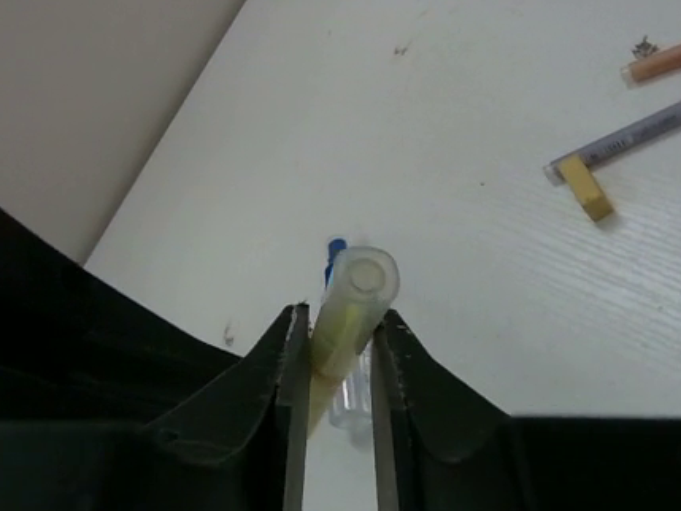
- How far does the camera sit from the spot at pixel (342, 203)?
- 481 mm
- am i right that the spot at pixel (219, 257) is further from camera than the spot at pixel (632, 126)
- Yes
- How far is the spot at pixel (234, 327) from me, looking through this camera?
- 502 mm
- Between the spot at pixel (342, 203) and the spot at pixel (565, 411), what's the distance?
- 231 mm
